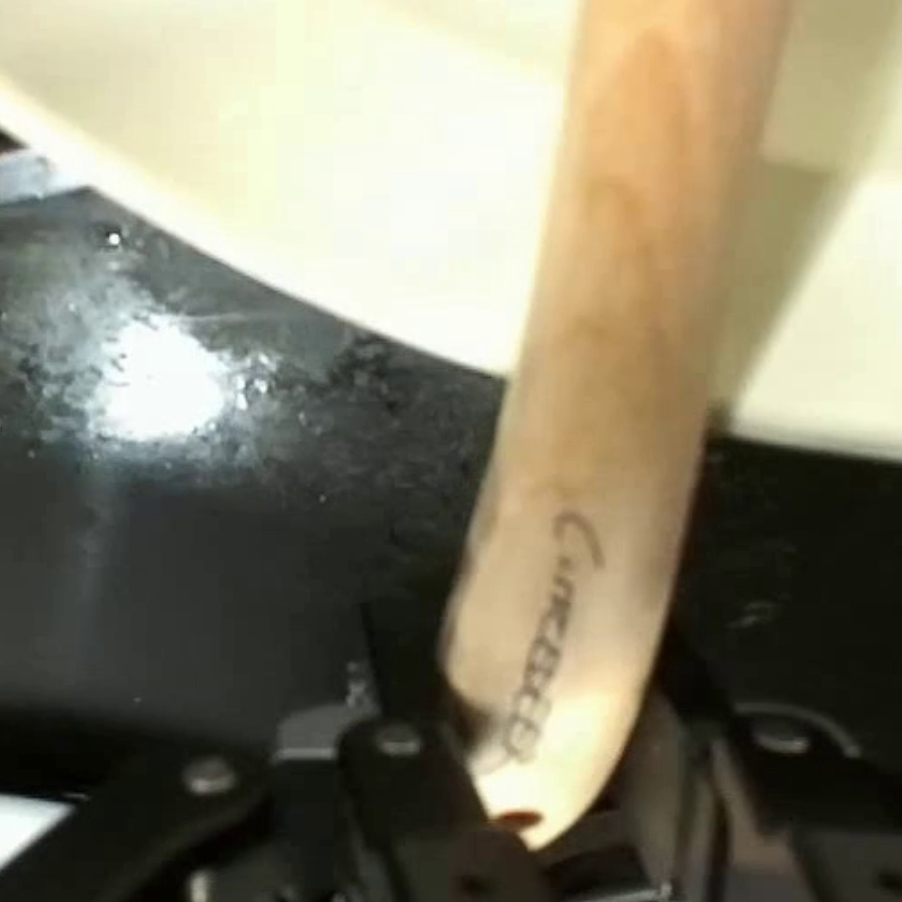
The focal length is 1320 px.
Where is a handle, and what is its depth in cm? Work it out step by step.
Position in the image: (574, 538)
Edges: (521, 349), (708, 387)
Size in pixels = sqrt((708 - 521)^2 + (387 - 349)^2) = 191 px
Actual size ≈ 1.9 cm
Depth = focal length * actual size / size in pixels = 1320 * 1.9 / 191 = 13.1 cm
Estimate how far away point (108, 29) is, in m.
0.118
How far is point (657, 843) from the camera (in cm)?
15.0
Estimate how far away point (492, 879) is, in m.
0.098
